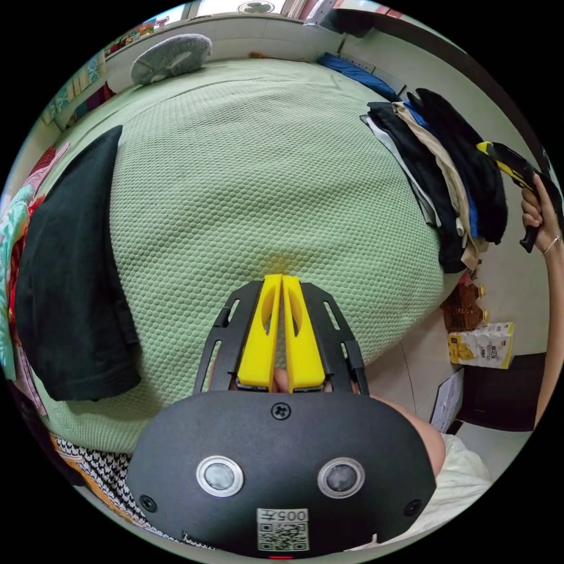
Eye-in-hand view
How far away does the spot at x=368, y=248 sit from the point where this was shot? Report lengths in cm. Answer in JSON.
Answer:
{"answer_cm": 16.5}
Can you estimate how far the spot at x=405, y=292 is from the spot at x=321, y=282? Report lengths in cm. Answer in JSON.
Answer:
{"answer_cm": 11.6}
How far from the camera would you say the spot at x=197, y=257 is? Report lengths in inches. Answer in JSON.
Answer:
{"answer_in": 5.2}
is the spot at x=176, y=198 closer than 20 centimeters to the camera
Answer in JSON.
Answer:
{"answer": true}
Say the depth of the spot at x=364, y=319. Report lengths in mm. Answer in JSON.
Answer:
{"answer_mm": 154}
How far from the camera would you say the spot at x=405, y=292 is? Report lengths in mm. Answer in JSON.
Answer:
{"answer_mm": 170}
